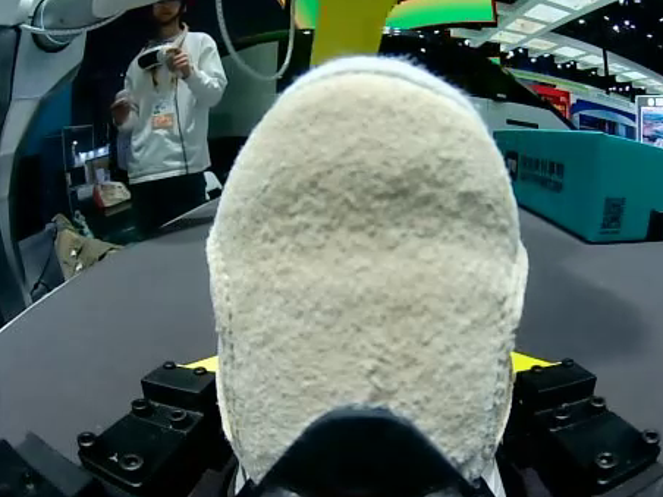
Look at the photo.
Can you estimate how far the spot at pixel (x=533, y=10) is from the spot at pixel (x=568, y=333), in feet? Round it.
about 24ft

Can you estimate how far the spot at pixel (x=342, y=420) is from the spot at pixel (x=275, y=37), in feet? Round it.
about 10ft

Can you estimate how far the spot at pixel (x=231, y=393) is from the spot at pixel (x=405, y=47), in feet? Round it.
about 9ft

